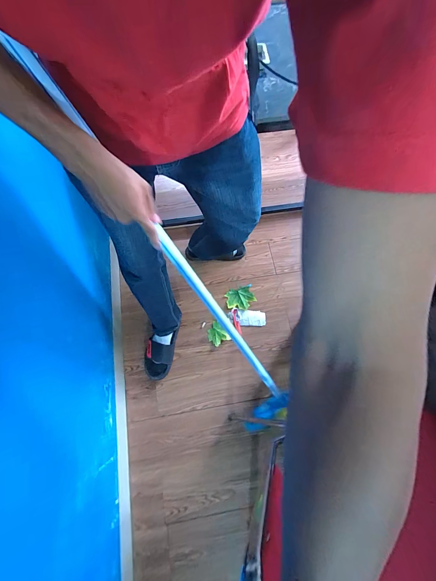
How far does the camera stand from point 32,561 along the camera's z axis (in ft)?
1.717

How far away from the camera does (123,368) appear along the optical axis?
3.748 ft

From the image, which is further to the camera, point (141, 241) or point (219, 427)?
point (219, 427)

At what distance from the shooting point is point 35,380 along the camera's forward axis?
2.019 feet

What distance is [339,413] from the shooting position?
0.142 m

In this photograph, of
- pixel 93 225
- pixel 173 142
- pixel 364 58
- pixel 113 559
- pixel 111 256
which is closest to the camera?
pixel 364 58

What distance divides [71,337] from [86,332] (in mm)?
89

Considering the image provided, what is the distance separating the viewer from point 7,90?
10.97 inches

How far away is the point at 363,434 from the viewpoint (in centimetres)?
13.8

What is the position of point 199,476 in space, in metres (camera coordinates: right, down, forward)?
(-0.069, 0.697, 1.043)

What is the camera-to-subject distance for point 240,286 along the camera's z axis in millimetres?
1236

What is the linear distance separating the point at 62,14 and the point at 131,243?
48.4 cm

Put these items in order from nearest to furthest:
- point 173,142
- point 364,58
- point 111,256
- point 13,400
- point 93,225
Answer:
1. point 364,58
2. point 173,142
3. point 13,400
4. point 93,225
5. point 111,256

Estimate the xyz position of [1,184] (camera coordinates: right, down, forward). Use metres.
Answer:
(-0.462, -0.226, 0.566)

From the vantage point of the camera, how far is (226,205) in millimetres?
694

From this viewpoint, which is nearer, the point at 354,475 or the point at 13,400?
the point at 354,475

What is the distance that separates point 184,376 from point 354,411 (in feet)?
3.446

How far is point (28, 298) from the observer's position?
0.621 meters

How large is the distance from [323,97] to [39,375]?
2.437ft

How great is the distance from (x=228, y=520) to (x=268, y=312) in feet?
2.507

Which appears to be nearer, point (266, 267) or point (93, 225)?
point (93, 225)

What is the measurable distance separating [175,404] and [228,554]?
19.86 inches

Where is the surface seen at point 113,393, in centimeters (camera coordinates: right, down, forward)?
(-37.8, 36.9, 99.2)
